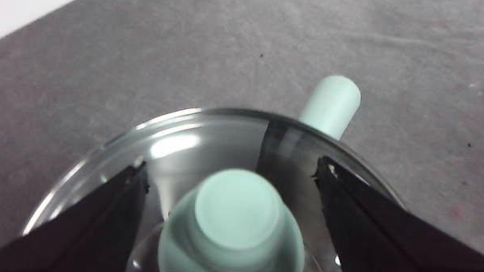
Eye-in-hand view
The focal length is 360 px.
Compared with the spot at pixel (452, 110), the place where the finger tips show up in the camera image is lower.
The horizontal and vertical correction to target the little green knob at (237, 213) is 0 mm to the right and 4 mm down.
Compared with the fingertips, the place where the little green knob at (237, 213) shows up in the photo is lower.
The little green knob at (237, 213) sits 109 mm from the camera.
